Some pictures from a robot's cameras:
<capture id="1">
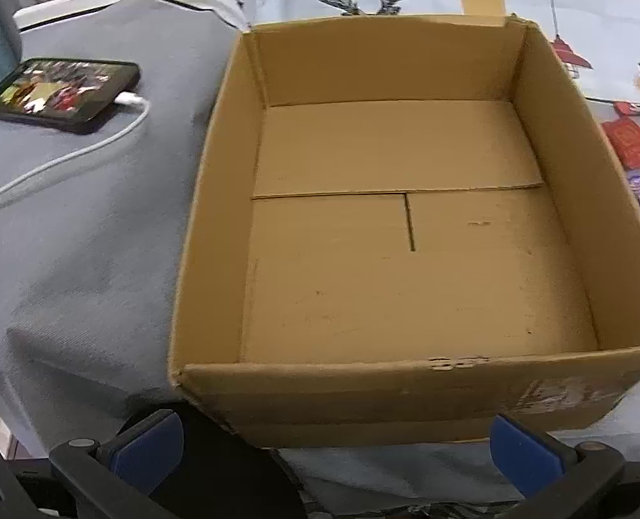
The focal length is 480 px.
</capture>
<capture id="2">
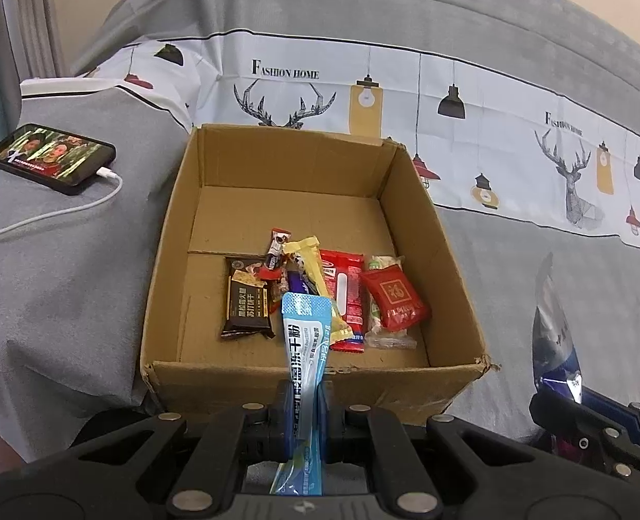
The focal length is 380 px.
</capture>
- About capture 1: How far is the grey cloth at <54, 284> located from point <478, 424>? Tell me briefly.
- Estimated: 290 millimetres.
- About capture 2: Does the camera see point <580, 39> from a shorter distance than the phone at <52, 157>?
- no
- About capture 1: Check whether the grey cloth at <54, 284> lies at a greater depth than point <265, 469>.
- no
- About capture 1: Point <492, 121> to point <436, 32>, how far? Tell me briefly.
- Estimated: 108 millimetres.
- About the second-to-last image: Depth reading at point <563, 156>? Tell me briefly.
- Around 364 millimetres.
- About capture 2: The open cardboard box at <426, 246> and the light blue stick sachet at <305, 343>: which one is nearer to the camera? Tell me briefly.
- The light blue stick sachet is closest.
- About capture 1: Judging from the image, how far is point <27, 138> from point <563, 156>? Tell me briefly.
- Somewhere around 447 millimetres.
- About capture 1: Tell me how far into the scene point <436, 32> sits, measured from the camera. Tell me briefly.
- Point <436, 32> sits about 421 millimetres away.
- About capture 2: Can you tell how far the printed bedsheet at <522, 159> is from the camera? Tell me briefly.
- About 695 millimetres from the camera.
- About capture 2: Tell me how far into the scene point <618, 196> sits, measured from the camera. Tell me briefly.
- Close to 726 millimetres.
